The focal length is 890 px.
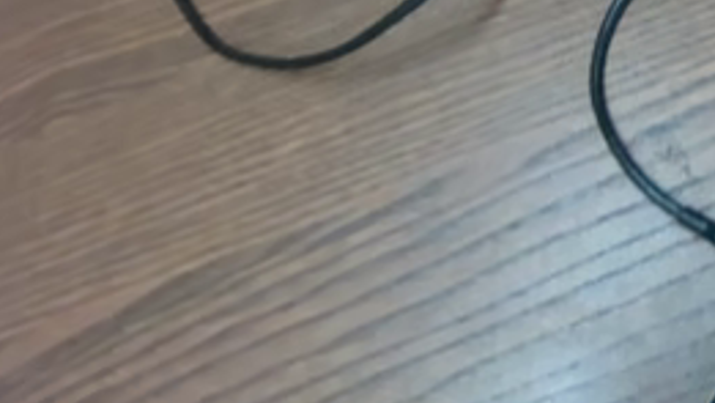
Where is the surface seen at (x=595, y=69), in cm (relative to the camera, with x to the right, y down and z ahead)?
(8.7, -4.8, 31.3)

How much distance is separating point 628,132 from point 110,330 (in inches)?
8.49

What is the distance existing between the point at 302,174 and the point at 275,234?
25 millimetres

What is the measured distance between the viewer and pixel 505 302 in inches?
12.46

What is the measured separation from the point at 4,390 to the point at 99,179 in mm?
91

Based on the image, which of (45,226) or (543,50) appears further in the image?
(45,226)

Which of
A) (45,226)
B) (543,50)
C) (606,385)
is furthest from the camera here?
(45,226)

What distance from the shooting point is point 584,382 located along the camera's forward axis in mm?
302

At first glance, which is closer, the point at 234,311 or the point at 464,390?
the point at 464,390

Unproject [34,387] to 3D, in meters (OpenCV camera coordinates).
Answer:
(-0.123, 0.073, 0.387)

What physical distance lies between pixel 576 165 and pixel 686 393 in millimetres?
88

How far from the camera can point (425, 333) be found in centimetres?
32.6

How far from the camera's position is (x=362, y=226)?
342 millimetres

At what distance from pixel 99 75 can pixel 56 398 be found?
0.429 ft

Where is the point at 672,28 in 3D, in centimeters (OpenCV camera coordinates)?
(11.4, -6.3, 30.6)

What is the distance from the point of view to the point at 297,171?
0.356 metres

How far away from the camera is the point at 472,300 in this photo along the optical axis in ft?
1.055

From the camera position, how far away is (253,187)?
0.362 m

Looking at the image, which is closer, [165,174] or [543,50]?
[543,50]

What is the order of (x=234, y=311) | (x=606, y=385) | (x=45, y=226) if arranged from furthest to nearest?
(x=45, y=226) > (x=234, y=311) > (x=606, y=385)

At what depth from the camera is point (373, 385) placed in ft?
1.088

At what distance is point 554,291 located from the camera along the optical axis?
31.0cm

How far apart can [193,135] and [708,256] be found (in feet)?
0.680
